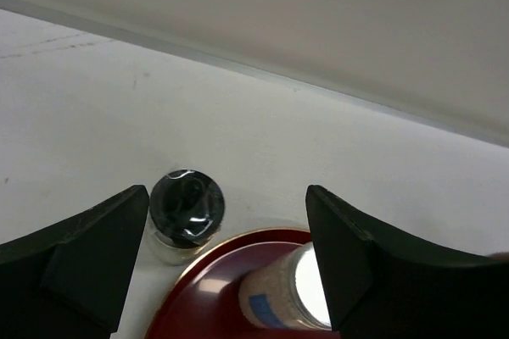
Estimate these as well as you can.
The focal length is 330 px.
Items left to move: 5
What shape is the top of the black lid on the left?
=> Round.
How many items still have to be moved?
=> There are 5 items left to move.
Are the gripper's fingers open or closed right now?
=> The gripper is open, with a wide gap between its fingers.
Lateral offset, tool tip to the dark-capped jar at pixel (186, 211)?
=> left: 34 millimetres
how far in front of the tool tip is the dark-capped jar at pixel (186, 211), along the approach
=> approximately 49 millimetres
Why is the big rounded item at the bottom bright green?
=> It's actually dark red.
